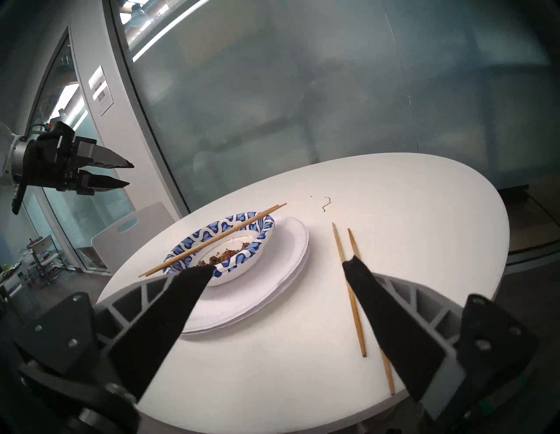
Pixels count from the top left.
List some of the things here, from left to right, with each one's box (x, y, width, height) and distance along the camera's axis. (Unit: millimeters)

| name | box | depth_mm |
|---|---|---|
| white paper sign | [89, 66, 25, 49] | 1198 |
| white chair | [91, 202, 84, 71] | 957 |
| blue and white bowl | [163, 212, 112, 74] | 365 |
| white plate | [183, 217, 126, 116] | 257 |
| brown food scraps | [198, 242, 52, 24] | 329 |
| wooden chopstick | [348, 228, 47, 167] | 137 |

